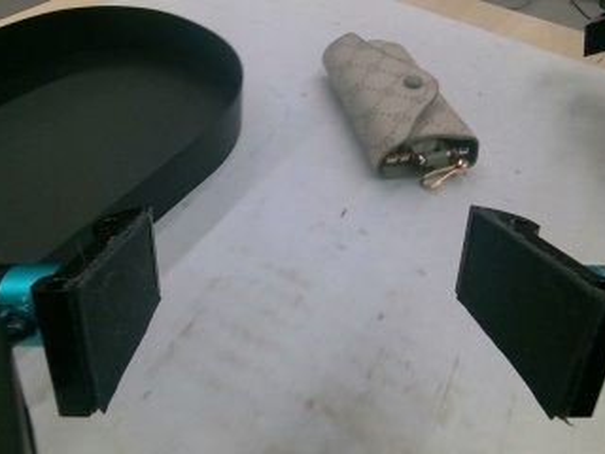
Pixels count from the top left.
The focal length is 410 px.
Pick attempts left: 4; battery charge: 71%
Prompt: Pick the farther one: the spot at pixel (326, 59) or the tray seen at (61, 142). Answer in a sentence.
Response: The spot at pixel (326, 59) is further.

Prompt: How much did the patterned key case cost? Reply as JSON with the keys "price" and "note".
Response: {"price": null, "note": "can't tell from the photo"}

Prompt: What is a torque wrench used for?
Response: A torque wrench is used to tighten a bolt or nut to a specific torque.

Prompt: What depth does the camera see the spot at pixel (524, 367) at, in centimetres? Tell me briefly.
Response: Estimated at 8.5 cm.

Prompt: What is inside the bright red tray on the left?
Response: The tray on the left is black rather than red, and the part of it in view looks empty.

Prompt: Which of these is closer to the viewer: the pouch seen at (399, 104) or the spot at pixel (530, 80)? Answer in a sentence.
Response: That would be the pouch seen at (399, 104).

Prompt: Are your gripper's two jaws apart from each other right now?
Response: Yes, they're apart.

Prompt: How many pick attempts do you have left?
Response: You told me there are 4 pick attempts left.

